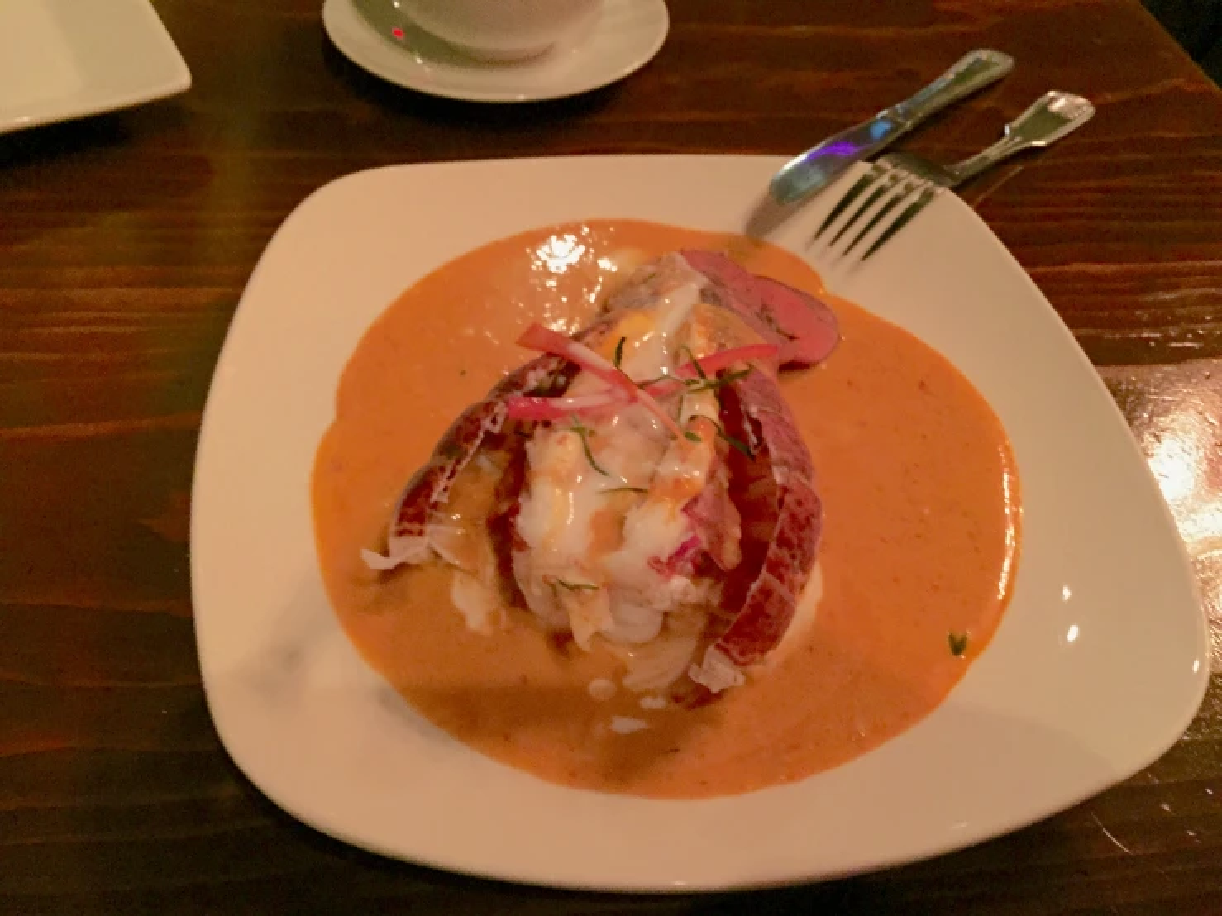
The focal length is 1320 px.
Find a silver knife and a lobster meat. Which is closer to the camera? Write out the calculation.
Silver knife: pixel (885, 126), depth: about 56.8 cm
Lobster meat: pixel (649, 470), depth: about 39.9 cm
Compare the depths: 39.9 < 56.8
Closer to the camera: lobster meat
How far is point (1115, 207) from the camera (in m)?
0.559
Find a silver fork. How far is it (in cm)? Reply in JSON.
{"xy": [945, 177], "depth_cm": 54.4}
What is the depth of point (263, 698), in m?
0.364
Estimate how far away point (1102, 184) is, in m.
0.570
